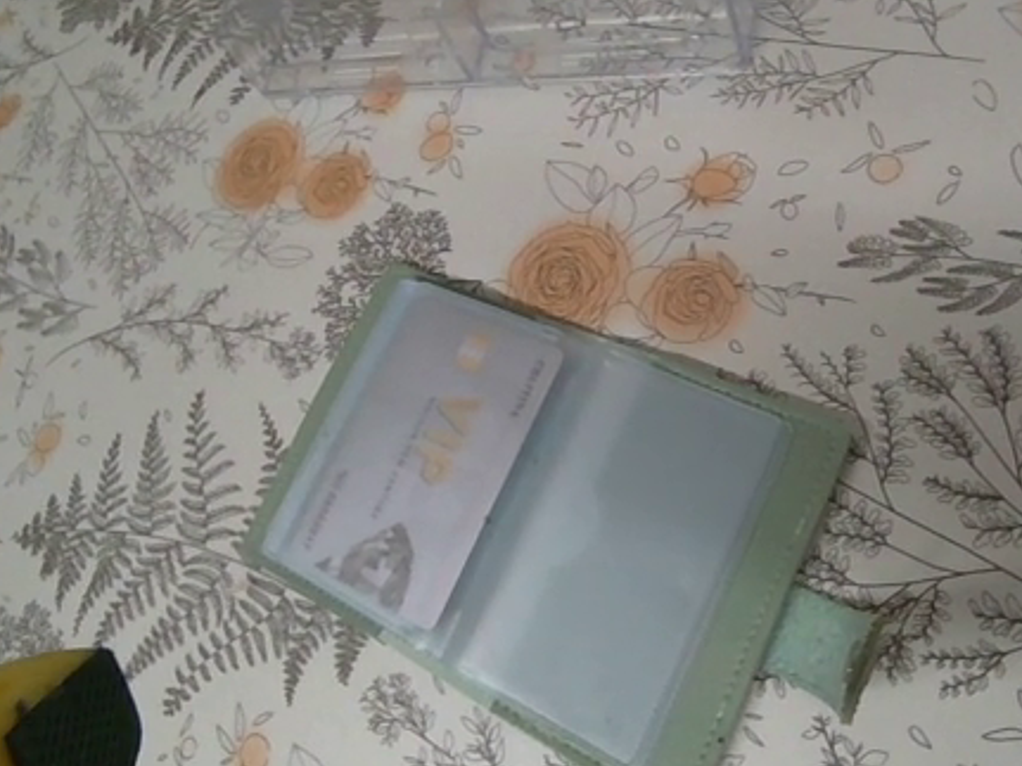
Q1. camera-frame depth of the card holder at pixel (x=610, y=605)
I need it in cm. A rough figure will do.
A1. 24cm

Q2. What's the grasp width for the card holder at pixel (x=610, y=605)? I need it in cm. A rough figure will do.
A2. 10cm

